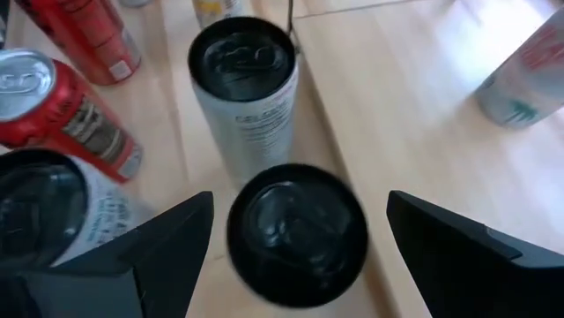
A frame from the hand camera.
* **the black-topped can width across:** 5.3cm
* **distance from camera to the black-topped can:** 10.8cm
